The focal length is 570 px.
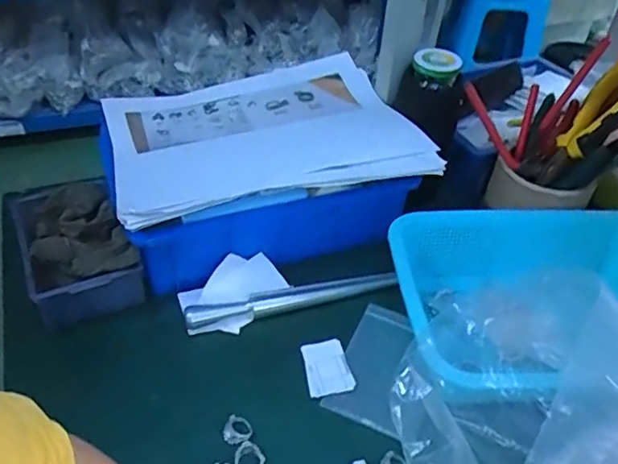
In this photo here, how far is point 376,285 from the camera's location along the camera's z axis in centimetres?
56.3

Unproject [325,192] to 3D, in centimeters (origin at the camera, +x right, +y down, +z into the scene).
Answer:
(1.6, -3.8, 54.2)

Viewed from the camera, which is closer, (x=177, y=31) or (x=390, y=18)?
(x=390, y=18)

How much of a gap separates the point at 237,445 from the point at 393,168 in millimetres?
286

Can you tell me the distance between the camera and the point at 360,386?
1.584 feet

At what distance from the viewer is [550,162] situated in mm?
571

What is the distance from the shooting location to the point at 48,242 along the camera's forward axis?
21.45 inches

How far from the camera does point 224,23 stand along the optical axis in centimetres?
210.3

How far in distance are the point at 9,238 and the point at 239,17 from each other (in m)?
1.76

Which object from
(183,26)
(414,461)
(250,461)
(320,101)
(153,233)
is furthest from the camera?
(183,26)

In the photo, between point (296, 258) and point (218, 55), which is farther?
point (218, 55)

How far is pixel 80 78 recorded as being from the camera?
2421 mm

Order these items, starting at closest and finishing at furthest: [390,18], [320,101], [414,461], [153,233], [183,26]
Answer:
[414,461], [153,233], [390,18], [320,101], [183,26]

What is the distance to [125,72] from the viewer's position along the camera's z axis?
232.8 cm

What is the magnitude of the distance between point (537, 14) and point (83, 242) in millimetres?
1934

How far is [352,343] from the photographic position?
0.52 metres

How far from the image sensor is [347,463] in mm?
432

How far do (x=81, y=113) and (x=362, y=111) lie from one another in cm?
215.6

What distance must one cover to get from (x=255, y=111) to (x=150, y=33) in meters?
1.82

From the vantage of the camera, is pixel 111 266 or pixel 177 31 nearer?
pixel 111 266

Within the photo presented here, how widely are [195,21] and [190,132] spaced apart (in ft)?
5.39

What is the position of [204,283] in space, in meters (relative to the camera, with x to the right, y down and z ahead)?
(-0.102, 0.050, 0.550)

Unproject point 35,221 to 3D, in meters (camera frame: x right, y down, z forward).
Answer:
(-0.282, -0.010, 0.575)
